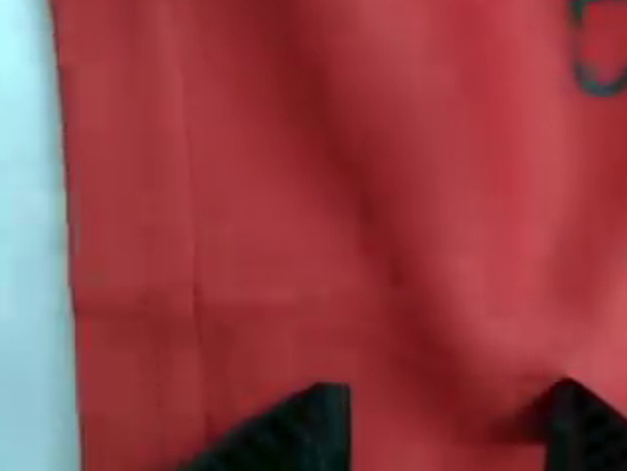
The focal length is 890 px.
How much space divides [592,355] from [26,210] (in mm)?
88

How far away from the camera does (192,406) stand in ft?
0.46

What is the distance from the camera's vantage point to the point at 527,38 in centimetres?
12.6

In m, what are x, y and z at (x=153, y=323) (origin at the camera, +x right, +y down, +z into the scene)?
(-0.024, 0.013, 0.137)

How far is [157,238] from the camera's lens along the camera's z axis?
0.13m

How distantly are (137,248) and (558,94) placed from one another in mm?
65

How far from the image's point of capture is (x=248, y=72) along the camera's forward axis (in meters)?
0.13

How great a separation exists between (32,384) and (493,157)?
0.08 m

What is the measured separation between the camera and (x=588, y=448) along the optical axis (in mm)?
113

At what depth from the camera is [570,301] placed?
0.431 feet

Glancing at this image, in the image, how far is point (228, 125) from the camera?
5.17 inches

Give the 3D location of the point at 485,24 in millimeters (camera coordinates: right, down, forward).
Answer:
(24, -29, 125)

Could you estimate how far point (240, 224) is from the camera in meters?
0.13
